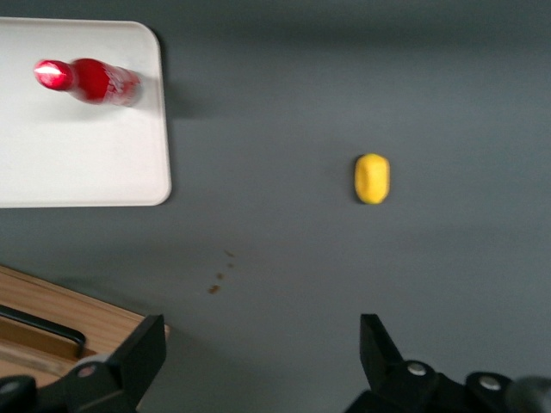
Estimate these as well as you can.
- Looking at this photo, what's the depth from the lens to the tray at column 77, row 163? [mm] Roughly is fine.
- approx. 512 mm
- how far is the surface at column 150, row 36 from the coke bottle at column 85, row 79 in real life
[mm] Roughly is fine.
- approx. 159 mm
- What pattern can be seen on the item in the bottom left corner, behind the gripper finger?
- It has a light brown wood grain pattern.
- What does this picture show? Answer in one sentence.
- A robot gripper's view of a grey surface with a small red bottle on a white tray, a yellow oval object, and part of a wooden item with a black handle.
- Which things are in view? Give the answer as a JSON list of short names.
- ["red bottle", "white tray", "yellow oval object", "wooden item with black handle", "brown specks", "black gripper fingers"]
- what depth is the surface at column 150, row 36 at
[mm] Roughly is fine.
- approx. 468 mm
